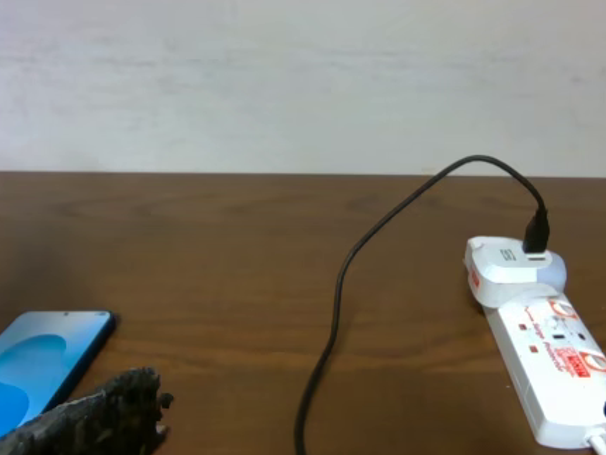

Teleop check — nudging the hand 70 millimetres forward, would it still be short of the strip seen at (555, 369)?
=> yes
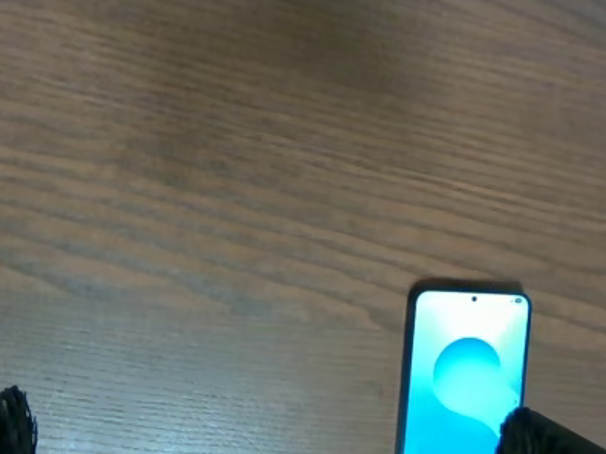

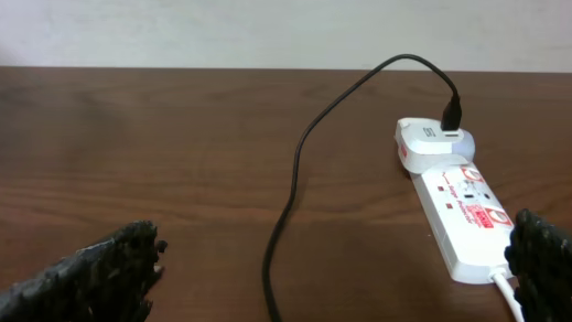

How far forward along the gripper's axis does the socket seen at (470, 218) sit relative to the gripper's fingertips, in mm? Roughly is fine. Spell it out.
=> one hundred sixty-one millimetres
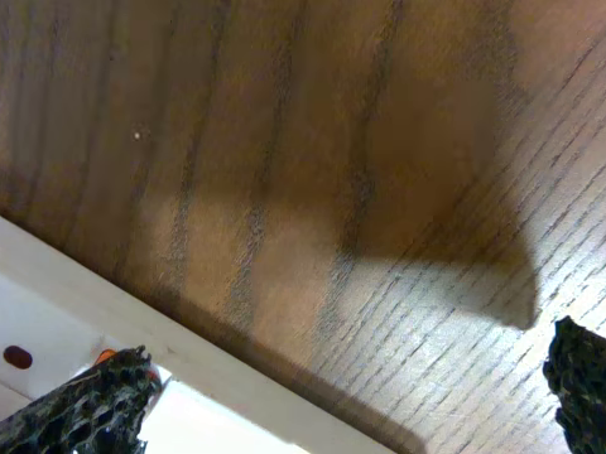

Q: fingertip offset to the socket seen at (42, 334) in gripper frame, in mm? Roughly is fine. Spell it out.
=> left: sixty-eight millimetres, up: seven millimetres and forward: five millimetres
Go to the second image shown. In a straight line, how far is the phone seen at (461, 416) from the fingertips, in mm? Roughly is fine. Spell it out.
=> two hundred thirty-four millimetres
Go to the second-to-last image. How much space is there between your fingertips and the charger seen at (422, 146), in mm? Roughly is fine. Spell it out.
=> two hundred sixty-seven millimetres
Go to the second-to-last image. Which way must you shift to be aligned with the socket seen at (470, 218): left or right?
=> right
